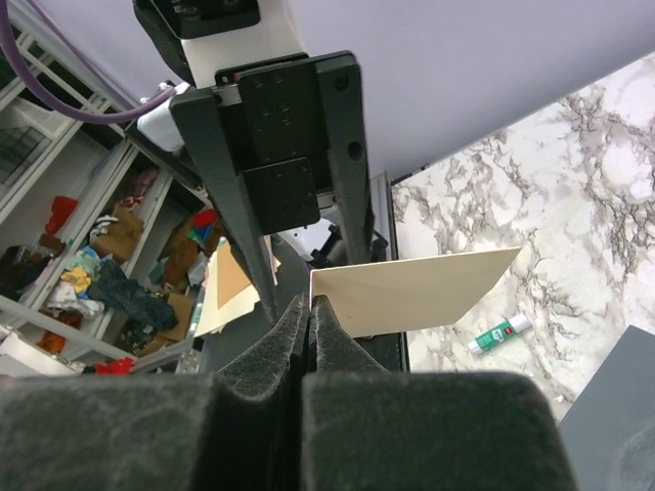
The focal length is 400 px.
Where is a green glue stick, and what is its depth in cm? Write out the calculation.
Pixel: (519, 322)
Endpoints: (470, 350), (527, 318)
Span in pixels = √((527 − 470)² + (350 − 318)²) = 65 px
Real span ≈ 8.1 cm
Distance from the camera = focal length × real span / span in pixels = 400 × 8.1 / 65 = 49.8 cm
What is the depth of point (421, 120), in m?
0.781
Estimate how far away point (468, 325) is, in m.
0.555
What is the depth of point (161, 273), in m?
2.671
